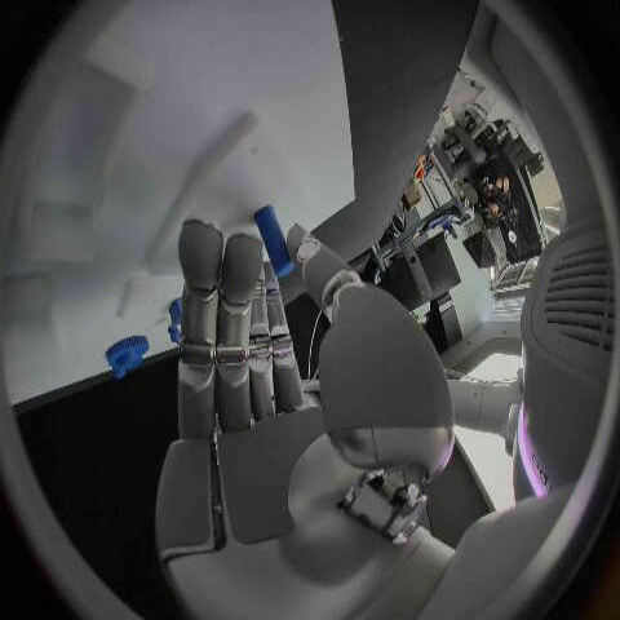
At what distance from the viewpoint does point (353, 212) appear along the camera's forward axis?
0.241 metres

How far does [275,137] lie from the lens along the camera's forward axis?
0.254ft

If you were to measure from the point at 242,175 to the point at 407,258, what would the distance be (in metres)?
1.176

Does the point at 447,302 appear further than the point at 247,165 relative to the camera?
Yes

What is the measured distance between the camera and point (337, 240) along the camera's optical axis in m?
0.326

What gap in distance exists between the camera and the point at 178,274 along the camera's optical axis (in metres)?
0.125

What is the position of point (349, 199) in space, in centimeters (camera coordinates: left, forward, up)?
(-5.4, 19.1, 10.6)

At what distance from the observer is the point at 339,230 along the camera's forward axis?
0.908ft

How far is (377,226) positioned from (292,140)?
0.365 m

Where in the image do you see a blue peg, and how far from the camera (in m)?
[273,239], 0.114 m

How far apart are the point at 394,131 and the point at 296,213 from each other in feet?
0.375

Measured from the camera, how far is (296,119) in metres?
0.073

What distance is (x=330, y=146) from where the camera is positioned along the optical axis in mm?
103

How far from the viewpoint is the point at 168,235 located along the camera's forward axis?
0.086 metres

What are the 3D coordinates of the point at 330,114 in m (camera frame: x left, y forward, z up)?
(-0.015, 0.079, 0.094)

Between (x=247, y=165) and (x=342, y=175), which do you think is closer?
(x=247, y=165)

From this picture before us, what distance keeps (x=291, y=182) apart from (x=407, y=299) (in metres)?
1.206

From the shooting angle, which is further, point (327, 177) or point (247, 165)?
point (327, 177)
